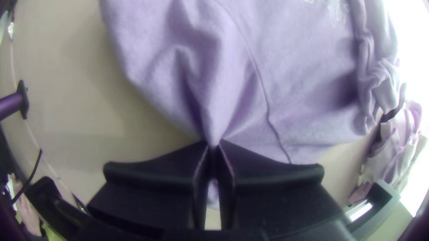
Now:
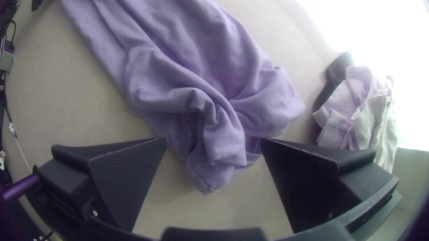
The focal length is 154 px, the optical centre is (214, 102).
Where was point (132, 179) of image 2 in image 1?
on the gripper
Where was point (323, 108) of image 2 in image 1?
[391, 122]
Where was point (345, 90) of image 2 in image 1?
[404, 118]
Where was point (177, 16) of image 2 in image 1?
out of view
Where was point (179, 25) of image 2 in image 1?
out of view
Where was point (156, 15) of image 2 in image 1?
out of view
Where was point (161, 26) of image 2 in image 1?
out of view
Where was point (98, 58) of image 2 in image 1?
out of view
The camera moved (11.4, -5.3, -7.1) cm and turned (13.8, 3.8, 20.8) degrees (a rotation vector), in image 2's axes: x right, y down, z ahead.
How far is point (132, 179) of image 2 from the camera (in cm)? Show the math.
Same point in image 1: it moves with the camera, so can't triangulate
Estimated depth: about 6.2 cm
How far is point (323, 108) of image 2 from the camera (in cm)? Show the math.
Same point in image 1: (391, 122)
Lens distortion: too large to triangulate
Estimated depth: about 21.6 cm
